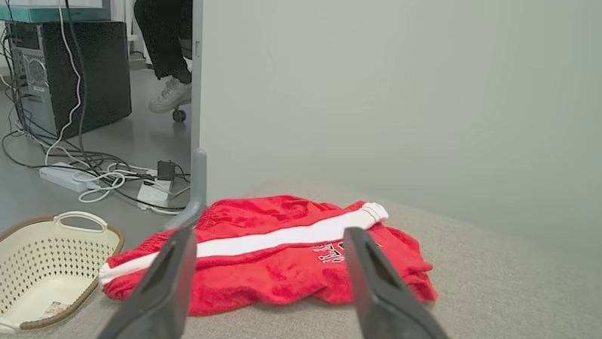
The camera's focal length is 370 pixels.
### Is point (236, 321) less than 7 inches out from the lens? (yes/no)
No

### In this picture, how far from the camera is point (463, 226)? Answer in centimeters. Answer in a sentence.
In camera coordinates, point (463, 226) has a depth of 51 centimeters.

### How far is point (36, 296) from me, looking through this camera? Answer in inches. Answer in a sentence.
In camera coordinates, point (36, 296) has a depth of 30 inches.

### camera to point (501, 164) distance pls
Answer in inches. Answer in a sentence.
Measured from the camera, point (501, 164) is 29 inches away.

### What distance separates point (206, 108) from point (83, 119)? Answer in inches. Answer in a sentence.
Going straight from point (206, 108) to point (83, 119) covers 35 inches.

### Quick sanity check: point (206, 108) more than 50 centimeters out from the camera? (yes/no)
Yes

